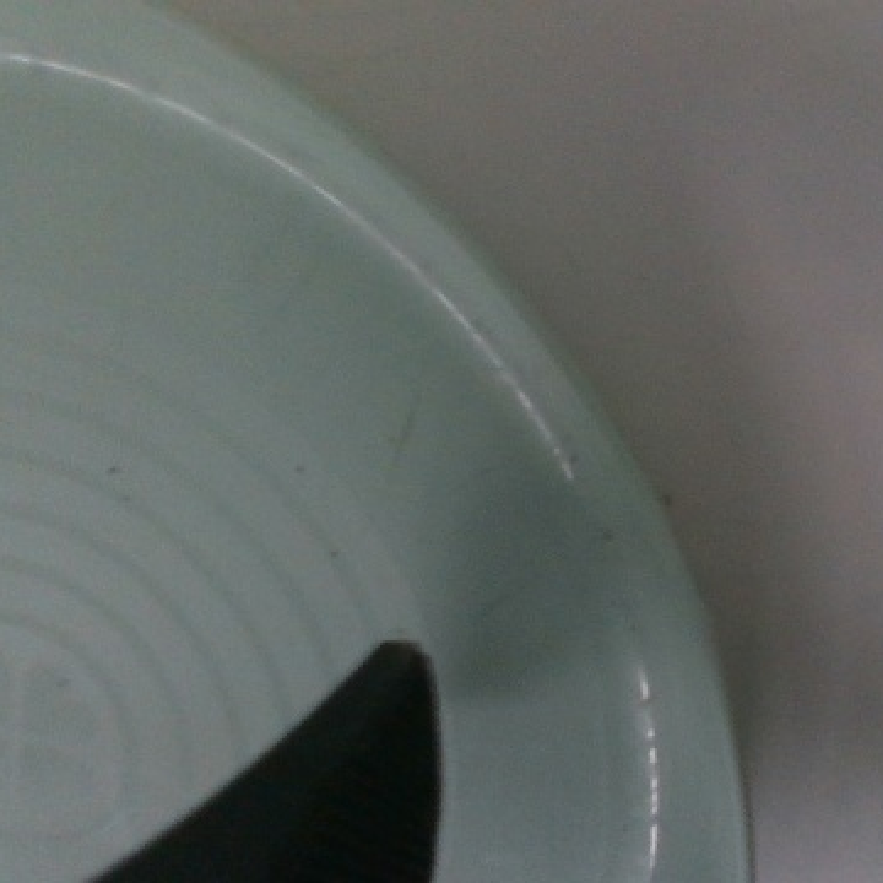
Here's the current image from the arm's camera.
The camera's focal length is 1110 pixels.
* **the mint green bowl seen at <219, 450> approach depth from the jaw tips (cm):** 1.9
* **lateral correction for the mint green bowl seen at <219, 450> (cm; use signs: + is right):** -5.1
